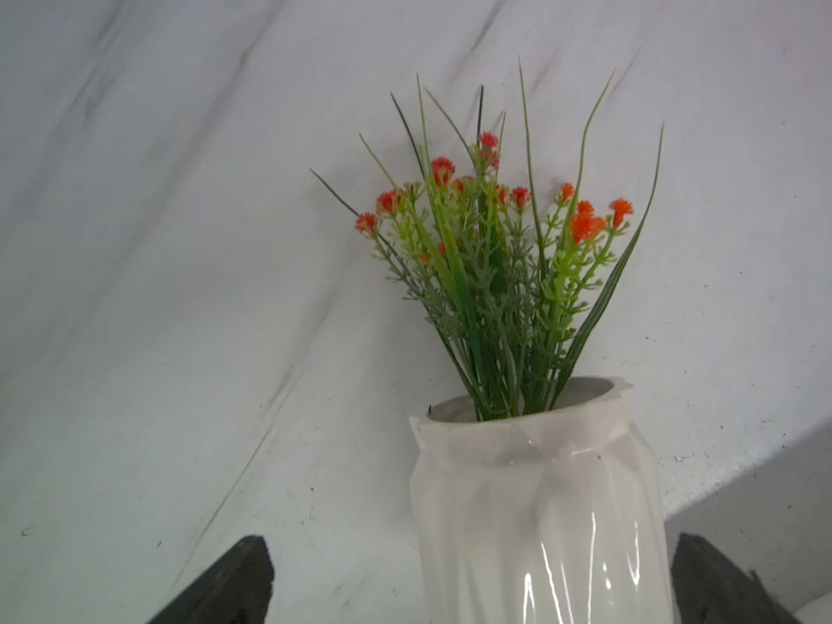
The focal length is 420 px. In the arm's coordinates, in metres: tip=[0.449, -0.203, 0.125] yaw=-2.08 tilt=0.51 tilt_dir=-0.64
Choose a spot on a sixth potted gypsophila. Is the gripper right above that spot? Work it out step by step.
Sixth potted gypsophila: pixel (539, 520)
Where the gripper would land: (447, 439)
Gap right in the picture ≈ 0.024 m
Gap up in the picture ≈ -0.004 m
Picture right, in the arm's axes = (cos(yaw), sin(yaw)) = (cos(-2.08), sin(-2.08)) = (-0.487, -0.873)
Picture up, in the arm's axes = (-sin(yaw), cos(yaw)) = (0.873, -0.487)
Move = gap right * picture right + gap up * picture up = 0.024 * (-0.487, -0.873) + (-0.004) * (0.873, -0.487) = (-0.015, -0.019) m
New position = tip + move = (0.449, -0.203) + (-0.015, -0.019) = (0.434, -0.222) m
Length of the move = sqrt((-0.015)^2 + (-0.019)^2) = 0.024 m
Lined up (within 0.02 m)? 0.024 >= 0.02, so no
